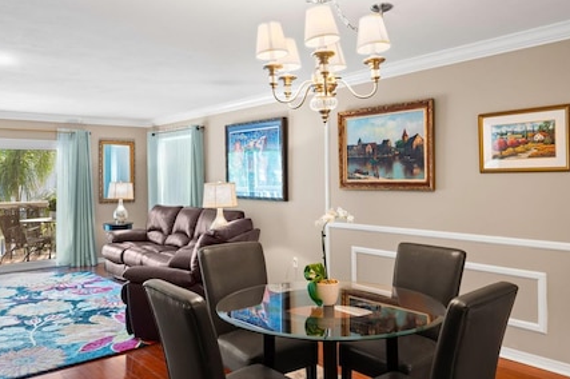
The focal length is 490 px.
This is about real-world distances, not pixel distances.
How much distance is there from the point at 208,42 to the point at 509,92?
2.26 meters

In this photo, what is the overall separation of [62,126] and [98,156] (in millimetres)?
723

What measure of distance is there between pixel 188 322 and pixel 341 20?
211 cm

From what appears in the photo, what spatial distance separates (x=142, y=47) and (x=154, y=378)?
2.41 metres

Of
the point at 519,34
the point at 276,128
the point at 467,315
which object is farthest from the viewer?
the point at 276,128

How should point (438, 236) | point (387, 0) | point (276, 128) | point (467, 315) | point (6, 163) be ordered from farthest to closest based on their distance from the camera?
point (6, 163), point (276, 128), point (438, 236), point (387, 0), point (467, 315)

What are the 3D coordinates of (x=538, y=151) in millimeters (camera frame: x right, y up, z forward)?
(1803, 274, 3484)

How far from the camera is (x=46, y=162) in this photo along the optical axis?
24.8 feet

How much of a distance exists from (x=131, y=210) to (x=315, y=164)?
429cm

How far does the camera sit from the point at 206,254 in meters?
3.09

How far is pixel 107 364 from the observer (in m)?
3.72

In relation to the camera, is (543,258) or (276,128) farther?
(276,128)

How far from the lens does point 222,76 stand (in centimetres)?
482

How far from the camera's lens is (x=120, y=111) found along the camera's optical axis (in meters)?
7.20

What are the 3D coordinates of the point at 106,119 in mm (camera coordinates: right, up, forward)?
(-2909, 1146, 7911)

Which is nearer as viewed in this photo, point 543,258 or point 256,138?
point 543,258

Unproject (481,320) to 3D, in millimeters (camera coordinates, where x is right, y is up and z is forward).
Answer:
(695, -463, 1769)

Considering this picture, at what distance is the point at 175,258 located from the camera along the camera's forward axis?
15.8ft

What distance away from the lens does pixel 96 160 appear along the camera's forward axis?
25.9 feet

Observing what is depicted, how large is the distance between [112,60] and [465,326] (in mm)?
3524

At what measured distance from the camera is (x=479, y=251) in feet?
12.7

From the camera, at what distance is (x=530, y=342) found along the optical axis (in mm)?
3620
